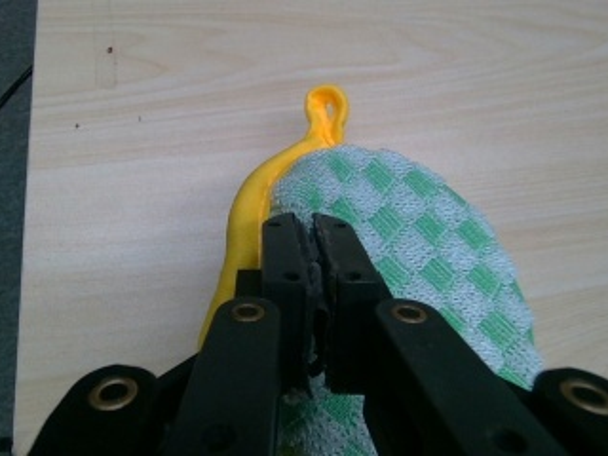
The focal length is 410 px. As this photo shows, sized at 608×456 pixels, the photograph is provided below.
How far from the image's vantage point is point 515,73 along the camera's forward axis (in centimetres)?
22.4

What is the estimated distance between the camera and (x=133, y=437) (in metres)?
0.05

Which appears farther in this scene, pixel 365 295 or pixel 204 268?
pixel 204 268

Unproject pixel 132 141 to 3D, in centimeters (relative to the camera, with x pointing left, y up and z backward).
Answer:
(7.4, 3.7, -17.0)

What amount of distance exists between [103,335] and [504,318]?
130mm

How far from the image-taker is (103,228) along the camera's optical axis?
0.503ft

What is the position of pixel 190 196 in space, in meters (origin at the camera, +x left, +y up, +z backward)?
(0.046, 0.013, -0.165)

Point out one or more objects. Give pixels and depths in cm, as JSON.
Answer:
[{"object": "checked cloth", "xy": [424, 251], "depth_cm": 13.2}]

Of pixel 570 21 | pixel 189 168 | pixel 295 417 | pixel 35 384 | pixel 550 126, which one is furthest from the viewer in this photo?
pixel 570 21

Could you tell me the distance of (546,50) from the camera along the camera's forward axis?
23.4 centimetres

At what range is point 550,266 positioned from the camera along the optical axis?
18.1 centimetres

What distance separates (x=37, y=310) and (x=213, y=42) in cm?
14.4

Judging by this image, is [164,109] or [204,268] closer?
[204,268]

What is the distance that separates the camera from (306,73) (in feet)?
0.66

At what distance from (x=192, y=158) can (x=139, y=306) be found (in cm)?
6.5

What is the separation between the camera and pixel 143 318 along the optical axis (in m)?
0.14

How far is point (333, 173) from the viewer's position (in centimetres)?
14.1
